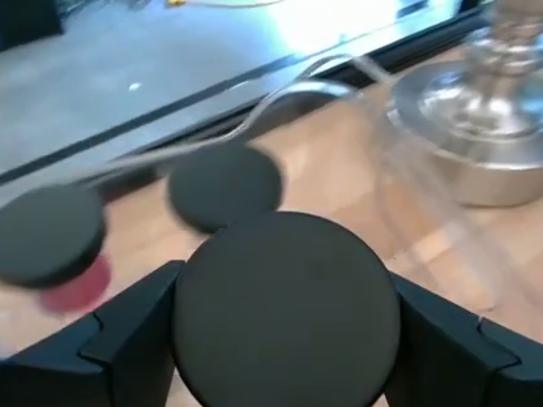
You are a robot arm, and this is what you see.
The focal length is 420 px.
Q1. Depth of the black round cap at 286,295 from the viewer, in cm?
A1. 8.4

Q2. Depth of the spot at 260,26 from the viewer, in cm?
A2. 232.9

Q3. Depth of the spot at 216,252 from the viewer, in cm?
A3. 8.8

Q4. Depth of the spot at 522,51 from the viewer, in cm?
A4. 26.1

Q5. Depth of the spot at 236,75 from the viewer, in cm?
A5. 199.9

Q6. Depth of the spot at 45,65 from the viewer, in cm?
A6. 212.2

